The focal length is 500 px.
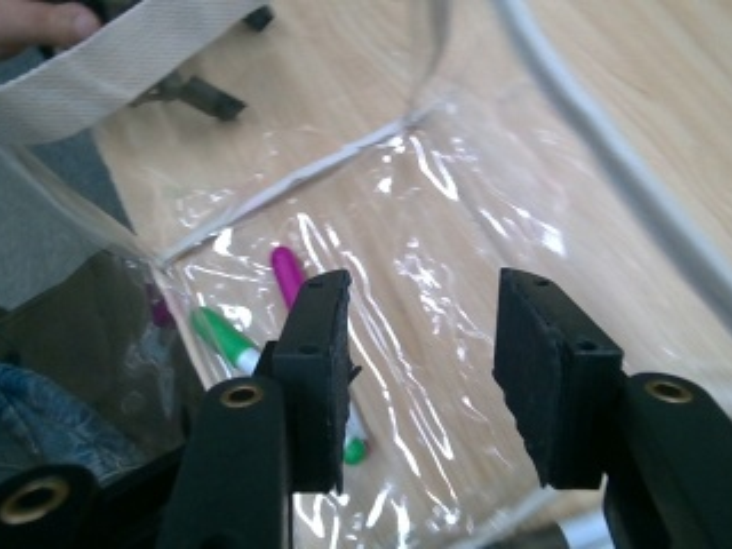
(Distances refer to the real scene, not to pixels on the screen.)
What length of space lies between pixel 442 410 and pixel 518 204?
140mm

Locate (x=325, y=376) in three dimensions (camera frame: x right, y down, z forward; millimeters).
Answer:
(-6, 15, 73)

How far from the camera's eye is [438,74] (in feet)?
1.17

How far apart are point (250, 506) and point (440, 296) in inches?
10.33

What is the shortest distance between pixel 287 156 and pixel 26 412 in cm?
24.6

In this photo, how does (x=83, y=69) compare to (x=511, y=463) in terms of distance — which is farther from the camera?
(x=511, y=463)

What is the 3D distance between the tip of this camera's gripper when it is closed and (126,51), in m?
0.15

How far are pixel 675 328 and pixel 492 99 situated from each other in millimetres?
191

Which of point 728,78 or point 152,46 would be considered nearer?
point 152,46

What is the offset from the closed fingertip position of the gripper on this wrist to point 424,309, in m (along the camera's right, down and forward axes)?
(0.024, 0.015, 0.193)

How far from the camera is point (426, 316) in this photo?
303 millimetres

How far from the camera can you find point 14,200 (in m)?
1.06

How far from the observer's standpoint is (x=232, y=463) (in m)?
0.06

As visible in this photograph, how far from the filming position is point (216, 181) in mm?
344

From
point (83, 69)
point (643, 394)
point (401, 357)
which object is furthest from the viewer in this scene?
point (401, 357)

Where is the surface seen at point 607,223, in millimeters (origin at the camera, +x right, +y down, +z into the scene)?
(155, -33, 313)

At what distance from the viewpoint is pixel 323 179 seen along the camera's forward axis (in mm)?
337

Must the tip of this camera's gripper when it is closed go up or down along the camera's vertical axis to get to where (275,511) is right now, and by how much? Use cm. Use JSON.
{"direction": "down", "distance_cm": 1.7}

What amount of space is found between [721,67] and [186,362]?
16.24 inches

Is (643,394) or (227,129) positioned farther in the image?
(227,129)

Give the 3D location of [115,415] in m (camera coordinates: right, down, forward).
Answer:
(-0.172, 0.097, 0.345)

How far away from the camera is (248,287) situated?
0.32 metres

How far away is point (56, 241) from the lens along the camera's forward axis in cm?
102.1

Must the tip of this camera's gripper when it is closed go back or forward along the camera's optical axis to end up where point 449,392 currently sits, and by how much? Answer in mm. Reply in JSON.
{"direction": "forward", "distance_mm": 177}

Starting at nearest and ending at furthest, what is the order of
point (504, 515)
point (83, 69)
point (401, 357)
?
point (83, 69)
point (504, 515)
point (401, 357)

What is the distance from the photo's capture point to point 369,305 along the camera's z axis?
309 mm

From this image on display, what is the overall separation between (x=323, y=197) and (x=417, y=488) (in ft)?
0.62
